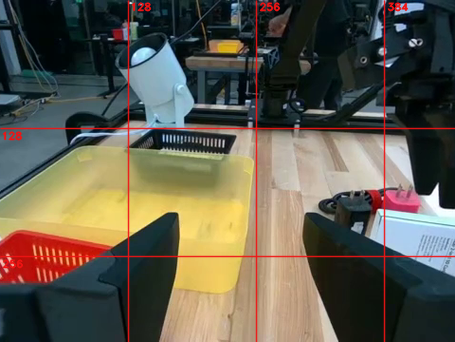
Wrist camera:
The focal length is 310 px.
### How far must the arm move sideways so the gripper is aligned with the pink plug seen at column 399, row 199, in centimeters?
21.5 centimeters right.

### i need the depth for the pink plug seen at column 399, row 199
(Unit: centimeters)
37.6 centimeters.

